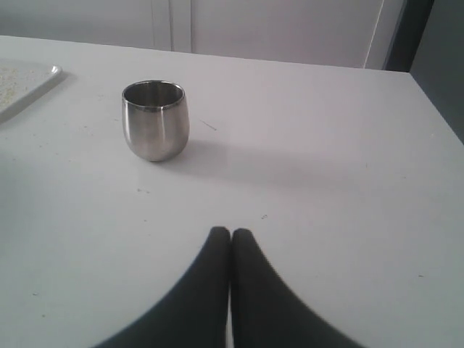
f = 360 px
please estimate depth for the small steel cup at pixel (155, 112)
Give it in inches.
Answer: 14.3 inches
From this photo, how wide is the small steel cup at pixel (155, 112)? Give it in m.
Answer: 0.071 meters
